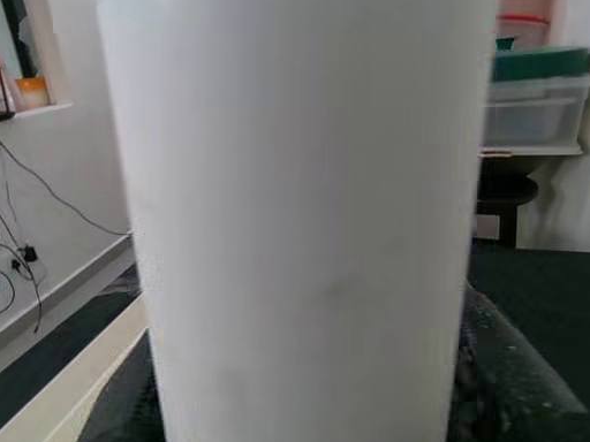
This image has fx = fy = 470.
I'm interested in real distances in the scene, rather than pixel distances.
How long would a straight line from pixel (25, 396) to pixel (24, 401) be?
0.6 cm

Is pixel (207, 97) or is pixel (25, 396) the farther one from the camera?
pixel (25, 396)

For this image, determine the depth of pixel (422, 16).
4.6 cm

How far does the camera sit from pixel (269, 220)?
5.0 cm

